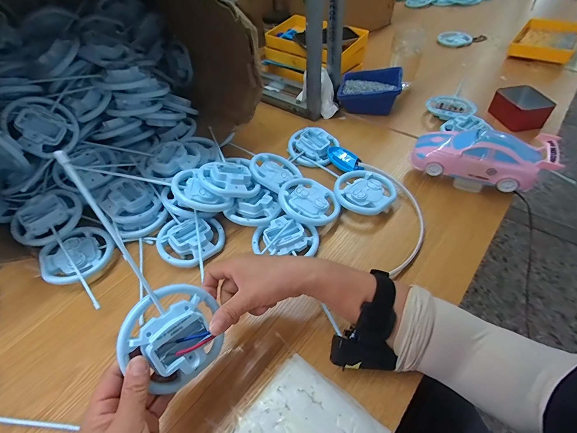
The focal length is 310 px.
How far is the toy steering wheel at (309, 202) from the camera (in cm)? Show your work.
Opposite edges: (278, 202), (338, 202)
Actual size ≈ 10.0 cm
Size in the image = 338 - 278 = 60 px
Distance = focal length * actual size / size in the image = 310 * 10.0 / 60 = 51.7 cm
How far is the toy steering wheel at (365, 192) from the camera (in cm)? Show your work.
Opposite edges: (334, 192), (397, 193)
Actual size ≈ 11.1 cm
Size in the image = sqrt((397 - 334)^2 + (193 - 192)^2) = 63 px
Distance = focal length * actual size / size in the image = 310 * 11.1 / 63 = 54.6 cm
